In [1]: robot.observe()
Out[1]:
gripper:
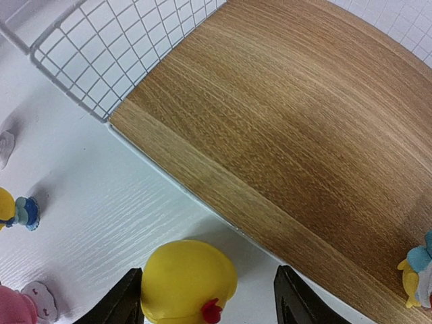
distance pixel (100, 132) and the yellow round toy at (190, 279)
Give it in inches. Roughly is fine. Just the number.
5
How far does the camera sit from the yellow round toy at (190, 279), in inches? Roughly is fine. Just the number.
3
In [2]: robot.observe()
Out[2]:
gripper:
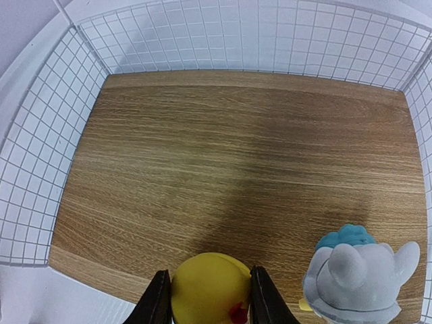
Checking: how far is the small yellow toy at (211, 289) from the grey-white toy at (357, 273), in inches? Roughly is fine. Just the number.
2
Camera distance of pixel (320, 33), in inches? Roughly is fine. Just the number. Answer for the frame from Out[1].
5
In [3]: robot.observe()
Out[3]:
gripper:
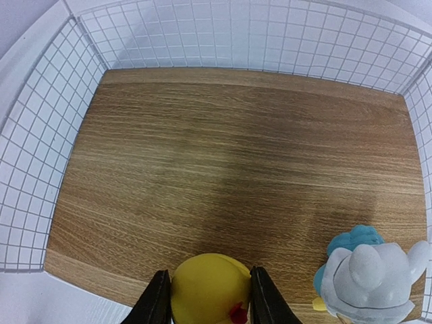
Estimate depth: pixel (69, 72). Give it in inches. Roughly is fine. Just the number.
6
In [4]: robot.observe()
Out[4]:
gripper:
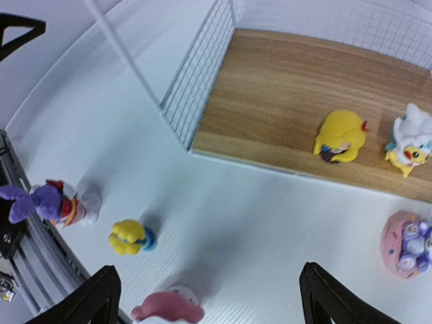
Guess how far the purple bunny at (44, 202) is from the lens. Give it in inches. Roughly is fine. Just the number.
7
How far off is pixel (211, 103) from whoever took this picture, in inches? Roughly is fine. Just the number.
10
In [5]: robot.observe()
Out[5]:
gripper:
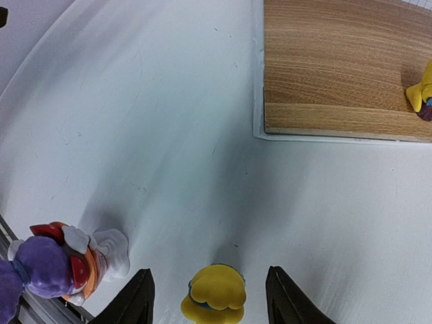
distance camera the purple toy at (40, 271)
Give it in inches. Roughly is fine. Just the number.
3
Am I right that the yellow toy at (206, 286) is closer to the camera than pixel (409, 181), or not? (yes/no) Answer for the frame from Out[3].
Yes.
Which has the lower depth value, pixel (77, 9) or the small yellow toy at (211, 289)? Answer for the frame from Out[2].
small yellow toy at (211, 289)
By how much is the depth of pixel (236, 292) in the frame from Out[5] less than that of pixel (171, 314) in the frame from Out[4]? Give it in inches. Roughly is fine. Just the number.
2
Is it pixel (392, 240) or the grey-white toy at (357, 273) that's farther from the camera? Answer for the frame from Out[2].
pixel (392, 240)
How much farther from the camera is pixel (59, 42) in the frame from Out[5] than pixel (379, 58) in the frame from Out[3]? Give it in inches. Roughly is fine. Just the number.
5
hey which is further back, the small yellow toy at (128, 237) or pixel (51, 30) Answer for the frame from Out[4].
pixel (51, 30)
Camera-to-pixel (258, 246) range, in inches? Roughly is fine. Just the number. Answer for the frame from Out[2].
5
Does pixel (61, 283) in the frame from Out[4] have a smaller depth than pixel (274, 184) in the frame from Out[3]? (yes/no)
No.
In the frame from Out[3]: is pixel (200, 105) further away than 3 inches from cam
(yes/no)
Yes.
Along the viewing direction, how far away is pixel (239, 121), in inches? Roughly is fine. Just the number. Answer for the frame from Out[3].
6
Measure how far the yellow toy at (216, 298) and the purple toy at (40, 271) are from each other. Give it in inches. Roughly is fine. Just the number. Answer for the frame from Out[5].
3
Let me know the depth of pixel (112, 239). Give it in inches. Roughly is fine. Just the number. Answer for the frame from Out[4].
7
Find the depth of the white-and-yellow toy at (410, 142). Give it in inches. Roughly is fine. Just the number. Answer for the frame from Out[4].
5
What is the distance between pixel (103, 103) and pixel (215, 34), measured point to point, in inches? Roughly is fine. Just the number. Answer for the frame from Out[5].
5
